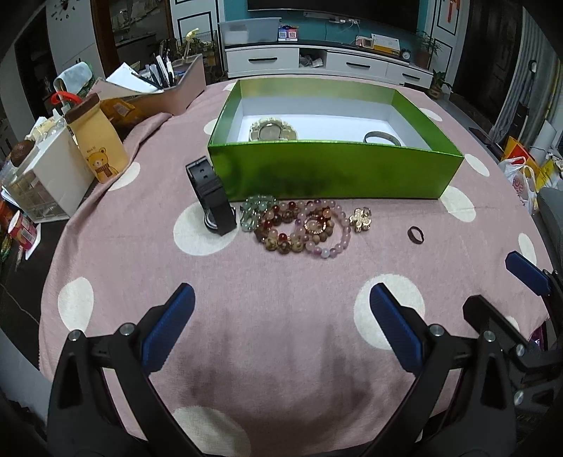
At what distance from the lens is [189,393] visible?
0.12m

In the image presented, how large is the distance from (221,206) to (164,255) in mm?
80

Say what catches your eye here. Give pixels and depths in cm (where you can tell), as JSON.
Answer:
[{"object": "pen-filled holder", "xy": [175, 88], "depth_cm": 32.6}, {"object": "silver bangle", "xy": [382, 135]}, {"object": "cream bear-print bag", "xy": [100, 148]}, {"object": "gold flower brooch", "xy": [360, 218], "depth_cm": 20.2}, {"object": "white drawer box", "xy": [46, 179]}, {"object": "dark ring", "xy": [415, 234]}]

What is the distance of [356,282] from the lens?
0.576 feet

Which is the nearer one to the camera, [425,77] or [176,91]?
[176,91]

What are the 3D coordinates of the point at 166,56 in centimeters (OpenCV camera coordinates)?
(-27.0, -39.3, 33.9)

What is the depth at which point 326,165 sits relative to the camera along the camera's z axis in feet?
0.63

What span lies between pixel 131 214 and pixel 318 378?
0.26 metres

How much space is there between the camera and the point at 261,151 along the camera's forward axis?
0.18 meters

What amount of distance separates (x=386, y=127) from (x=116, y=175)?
1.525 feet

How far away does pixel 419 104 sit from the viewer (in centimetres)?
44.5

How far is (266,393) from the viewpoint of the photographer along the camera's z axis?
0.12 metres

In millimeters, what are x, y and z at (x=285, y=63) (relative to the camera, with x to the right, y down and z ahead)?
(30, -1333, 1445)

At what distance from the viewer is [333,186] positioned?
0.702 ft

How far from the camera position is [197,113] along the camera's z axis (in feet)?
1.21

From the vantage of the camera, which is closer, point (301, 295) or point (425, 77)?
point (301, 295)

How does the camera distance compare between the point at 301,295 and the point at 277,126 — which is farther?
the point at 277,126

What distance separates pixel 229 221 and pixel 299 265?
0.07m
